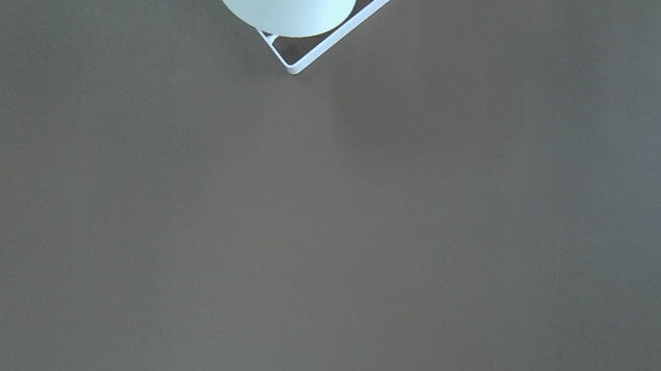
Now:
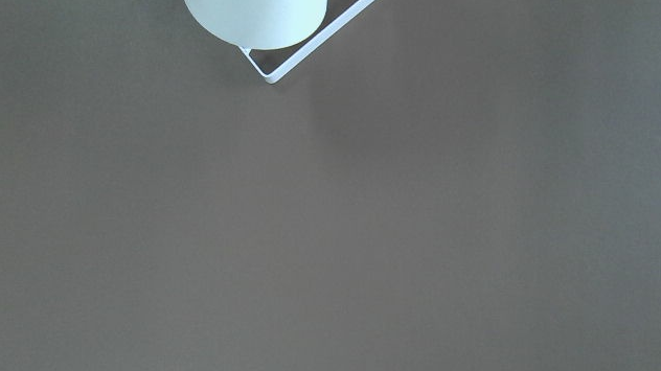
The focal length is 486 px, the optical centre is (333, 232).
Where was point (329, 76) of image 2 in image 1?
[353, 68]
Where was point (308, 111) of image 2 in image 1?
[330, 103]
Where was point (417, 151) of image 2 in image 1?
[441, 145]
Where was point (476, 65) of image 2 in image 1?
[502, 59]
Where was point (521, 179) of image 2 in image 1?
[546, 176]
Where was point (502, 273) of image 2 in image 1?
[524, 271]
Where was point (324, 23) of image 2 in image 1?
[353, 12]
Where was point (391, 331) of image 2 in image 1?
[410, 328]
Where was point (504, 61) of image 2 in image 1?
[531, 56]
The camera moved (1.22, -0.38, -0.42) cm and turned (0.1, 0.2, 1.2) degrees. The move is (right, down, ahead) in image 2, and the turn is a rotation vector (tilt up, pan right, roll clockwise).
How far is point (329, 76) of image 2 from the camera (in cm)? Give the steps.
In image 1: (353, 68)
Lens distortion: small
With the camera's turn undone = (353, 68) rotated by (-0.1, -0.2, -1.2) degrees = (348, 69)
Shift in x = 348 - 329 = 19 px
Pixels from centre = 348 - 333 = 15 px
Depth = (focal length · move right - pixels from centre · move ahead) / shift = (486 · 1.22 - 15 · (-0.42)) / 19 = (592.92 - (-6.3)) / 19 = 599.22 / 19 = 31.5 cm
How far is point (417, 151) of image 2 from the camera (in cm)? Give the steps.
In image 1: (441, 145)
Lens distortion: small
With the camera's turn undone = (441, 145) rotated by (-0.1, -0.2, -1.2) degrees = (437, 144)
Shift in x = 437 - 417 = 20 px
Pixels from centre = 437 - 333 = 104 px
Depth = (focal length · move right - pixels from centre · move ahead) / shift = (486 · 1.22 - 104 · (-0.42)) / 20 = (592.92 - (-43.68)) / 20 = 636.6 / 20 = 31.8 cm
